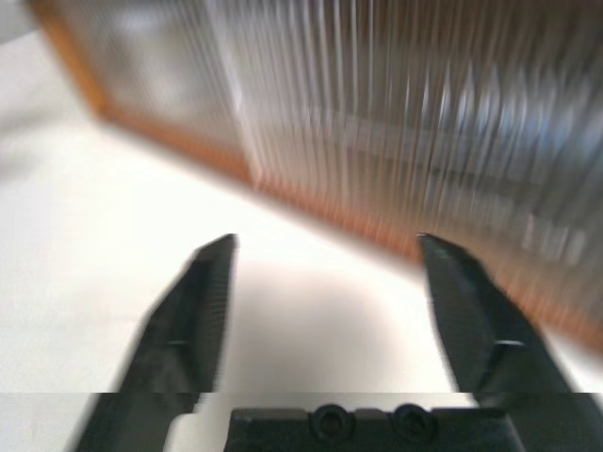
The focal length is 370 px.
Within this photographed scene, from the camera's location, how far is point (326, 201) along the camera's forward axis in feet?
0.696

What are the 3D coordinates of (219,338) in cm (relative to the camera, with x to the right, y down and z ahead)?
(-1.9, 2.7, 8.9)

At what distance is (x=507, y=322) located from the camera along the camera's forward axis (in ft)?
0.236

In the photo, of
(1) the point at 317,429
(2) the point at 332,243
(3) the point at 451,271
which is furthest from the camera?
(2) the point at 332,243

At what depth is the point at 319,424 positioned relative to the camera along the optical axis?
63 mm

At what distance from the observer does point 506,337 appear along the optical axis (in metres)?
0.070

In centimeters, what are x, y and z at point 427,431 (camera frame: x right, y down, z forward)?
(2.2, 3.5, 6.2)

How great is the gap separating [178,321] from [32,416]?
157 millimetres

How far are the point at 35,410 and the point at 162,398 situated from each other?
15.6 cm

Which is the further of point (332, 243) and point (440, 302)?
point (332, 243)

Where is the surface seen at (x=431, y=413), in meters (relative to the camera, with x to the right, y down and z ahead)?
(0.024, 0.033, 0.064)

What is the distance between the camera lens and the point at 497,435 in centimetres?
6.1

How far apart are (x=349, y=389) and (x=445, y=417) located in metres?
0.102

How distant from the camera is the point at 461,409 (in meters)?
0.065

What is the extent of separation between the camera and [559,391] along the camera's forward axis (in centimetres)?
6.2

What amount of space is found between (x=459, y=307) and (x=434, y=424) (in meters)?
0.029

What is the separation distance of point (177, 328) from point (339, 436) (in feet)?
0.116

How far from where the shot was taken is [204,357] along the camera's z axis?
78 millimetres

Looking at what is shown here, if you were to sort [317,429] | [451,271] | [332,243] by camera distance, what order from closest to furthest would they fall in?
1. [317,429]
2. [451,271]
3. [332,243]

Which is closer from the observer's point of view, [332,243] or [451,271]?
[451,271]

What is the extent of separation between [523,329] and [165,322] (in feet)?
0.227

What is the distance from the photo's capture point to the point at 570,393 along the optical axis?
0.200 ft
